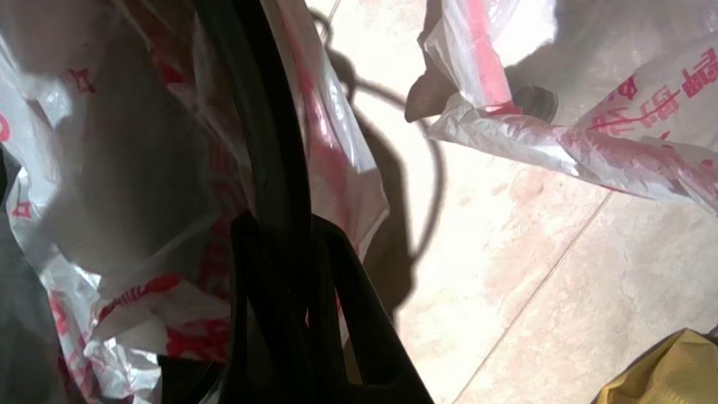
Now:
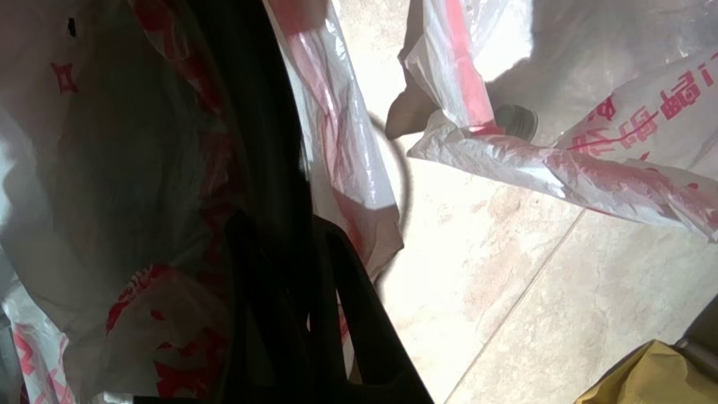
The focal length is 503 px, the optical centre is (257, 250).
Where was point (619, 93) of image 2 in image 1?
[641, 72]
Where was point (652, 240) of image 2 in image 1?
[683, 225]
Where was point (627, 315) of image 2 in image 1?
[656, 302]
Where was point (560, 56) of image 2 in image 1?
[585, 37]
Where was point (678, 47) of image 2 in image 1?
[707, 23]
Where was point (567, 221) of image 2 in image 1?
[593, 204]
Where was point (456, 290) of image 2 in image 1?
[477, 273]
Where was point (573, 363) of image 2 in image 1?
[599, 351]
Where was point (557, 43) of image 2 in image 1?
[581, 24]
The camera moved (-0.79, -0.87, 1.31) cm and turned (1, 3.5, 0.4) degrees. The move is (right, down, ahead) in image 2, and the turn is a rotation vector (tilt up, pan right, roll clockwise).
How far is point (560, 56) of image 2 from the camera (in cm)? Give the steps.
In image 1: (585, 37)
Lens distortion: small
Without the rotation = (585, 37) rotated by (-1, -3.5, -0.4) degrees = (539, 53)
Shift in x = 539 - 560 = -21 px
Pixels from centre = 539 - 257 = 282 px
Depth = (focal length * move right - pixels from centre * move ahead) / shift = (503 * (-0.79) - 282 * 1.31) / (-21) = (-397.37 - 369.42) / (-21) = -766.79 / (-21) = 36.5 cm
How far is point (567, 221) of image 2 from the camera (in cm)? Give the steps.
In image 1: (593, 204)
Lens distortion: small
Without the rotation = (593, 204) rotated by (-1, -3.5, -0.4) degrees = (550, 212)
Shift in x = 550 - 567 = -17 px
Pixels from centre = 550 - 257 = 293 px
Depth = (focal length * move right - pixels from centre * move ahead) / shift = (503 * (-0.79) - 293 * 1.31) / (-17) = (-397.37 - 383.83) / (-17) = -781.2 / (-17) = 46.0 cm
